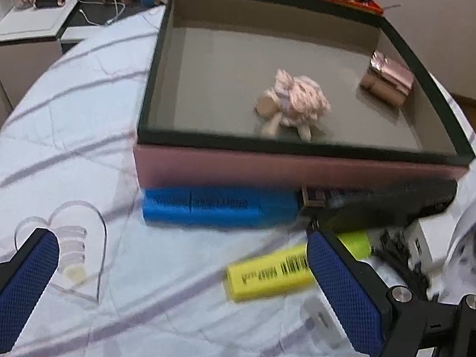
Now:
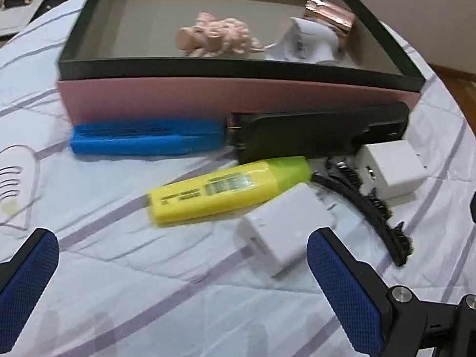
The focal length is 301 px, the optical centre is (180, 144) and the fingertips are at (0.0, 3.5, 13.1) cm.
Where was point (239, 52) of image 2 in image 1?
[314, 117]
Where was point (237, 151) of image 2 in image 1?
[309, 227]
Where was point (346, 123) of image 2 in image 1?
[405, 201]
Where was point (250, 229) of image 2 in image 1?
[317, 305]
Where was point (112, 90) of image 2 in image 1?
[193, 160]
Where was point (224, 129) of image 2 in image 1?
[298, 204]
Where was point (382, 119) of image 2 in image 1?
[435, 196]
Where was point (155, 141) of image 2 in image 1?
[231, 213]
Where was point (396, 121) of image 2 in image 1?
[446, 197]
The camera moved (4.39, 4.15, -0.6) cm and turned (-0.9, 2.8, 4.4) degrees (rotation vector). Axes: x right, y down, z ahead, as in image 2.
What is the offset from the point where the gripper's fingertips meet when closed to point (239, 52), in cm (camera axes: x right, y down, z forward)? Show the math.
In image 1: (314, 117)
Lens distortion: too large to triangulate
Estimated depth ≈ 23.0 cm
Right of the camera ≈ 4.8 cm
Down from the camera ≈ -7.4 cm
Offset = (right, down, depth) - fingertips = (4.8, -7.4, 23.0) - (0.0, 3.5, 13.1) = (4.8, -10.9, 9.9) cm
If I closed now, would that point be between the fingertips? no
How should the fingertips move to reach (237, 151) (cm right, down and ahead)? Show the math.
In image 1: (309, 227)
Lens distortion: too large to triangulate
Estimated depth ≈ 19.2 cm
Right of the camera = (x - centre x) * depth / focal length = (237 - 180) * 19.2 / 301 = 3.6 cm
Down from the camera = (y - centre y) * depth / focal length = (151 - 144) * 19.2 / 301 = 0.4 cm
Offset = (right, down, depth) - fingertips = (3.6, 0.4, 19.2) - (0.0, 3.5, 13.1) = (3.6, -3.1, 6.1) cm
If I closed now, would that point be between the fingertips? no
